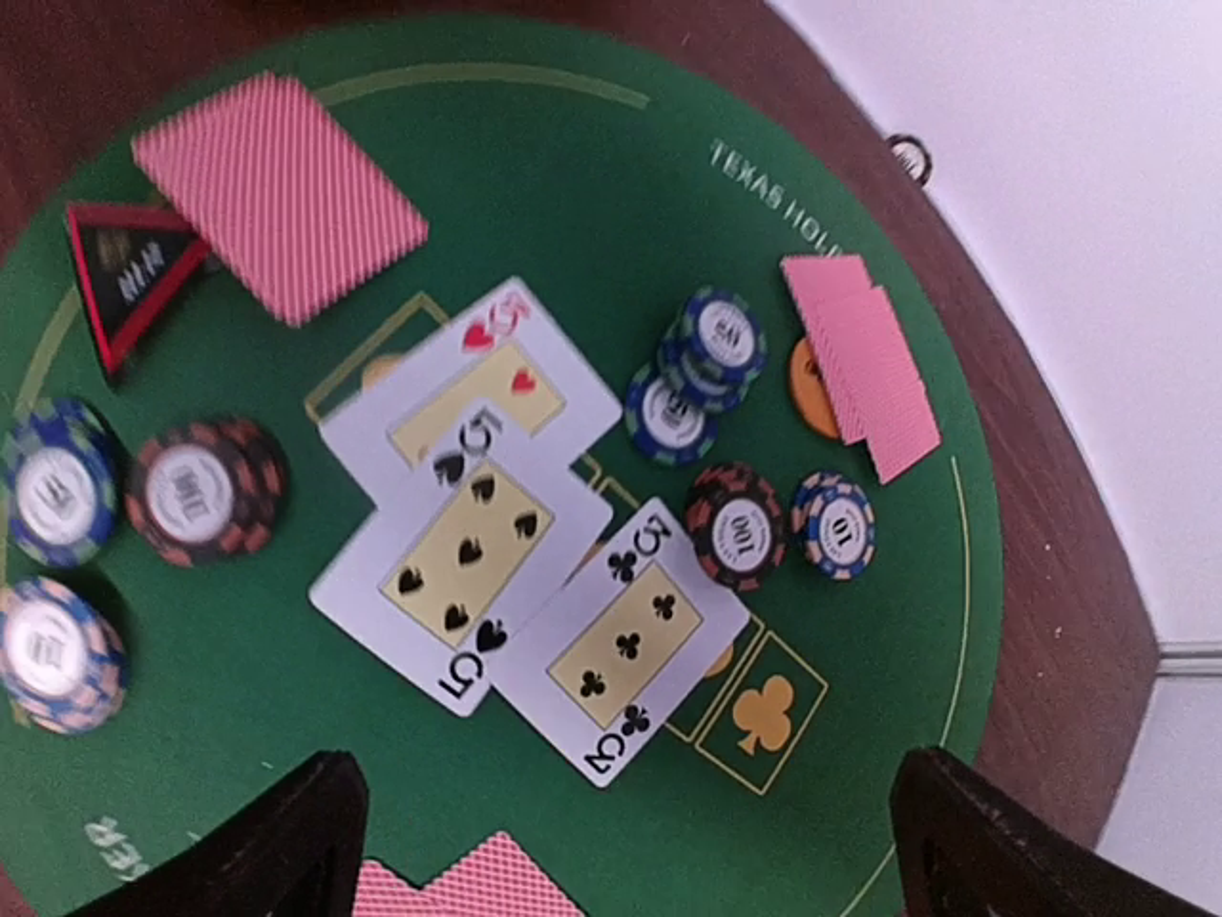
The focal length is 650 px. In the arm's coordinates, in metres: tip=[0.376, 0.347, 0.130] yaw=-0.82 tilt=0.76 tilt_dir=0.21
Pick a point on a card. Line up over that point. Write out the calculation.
Card: pixel (638, 625)
Spot straight below the gripper: (473, 697)
Offset right in the image ≈ 0.059 m
Offset up in the image ≈ 0.022 m
Image right, in the arm's axes = (cos(yaw), sin(yaw)) = (cos(-0.82), sin(-0.82)) = (0.682, -0.731)
Image up, in the arm's axes = (-sin(yaw), cos(yaw)) = (0.731, 0.682)
Move = offset right · image right + offset up · image up = 0.059 · (0.682, -0.731) + 0.022 · (0.731, 0.682) = (0.056, -0.028) m
Target = tip + move = (0.376, 0.347) + (0.056, -0.028) = (0.432, 0.319) m
Distance to move = √(0.056² + (-0.028)²) = 0.063 m
Lined up to begin with (within 0.02 m)? 0.063 ≥ 0.02, so no
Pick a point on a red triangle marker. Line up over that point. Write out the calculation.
Red triangle marker: pixel (138, 256)
Spot straight below the gripper: (473, 697)
Offset right in the image ≈ -0.120 m
Offset up in the image ≈ 0.130 m
Image right, in the arm's axes = (cos(yaw), sin(yaw)) = (cos(-0.82), sin(-0.82)) = (0.682, -0.731)
Image up, in the arm's axes = (-sin(yaw), cos(yaw)) = (0.731, 0.682)
Move = offset right · image right + offset up · image up = -0.120 · (0.682, -0.731) + 0.130 · (0.731, 0.682) = (0.013, 0.176) m
Target = tip + move = (0.376, 0.347) + (0.013, 0.176) = (0.389, 0.523) m
Distance to move = √(0.013² + 0.176²) = 0.176 m
Lined up to begin with (within 0.02 m)? 0.176 ≥ 0.02, so no
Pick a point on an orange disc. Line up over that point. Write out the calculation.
Orange disc: pixel (808, 390)
Spot straight below the gripper: (473, 697)
Offset right in the image ≈ 0.140 m
Offset up in the image ≈ 0.117 m
Image right, in the arm's axes = (cos(yaw), sin(yaw)) = (cos(-0.82), sin(-0.82)) = (0.682, -0.731)
Image up, in the arm's axes = (-sin(yaw), cos(yaw)) = (0.731, 0.682)
Move = offset right · image right + offset up · image up = 0.140 · (0.682, -0.731) + 0.117 · (0.731, 0.682) = (0.181, -0.023) m
Target = tip + move = (0.376, 0.347) + (0.181, -0.023) = (0.557, 0.324) m
Distance to move = √(0.181² + (-0.023)²) = 0.182 m
Lined up to begin with (within 0.02 m)? 0.182 ≥ 0.02, so no
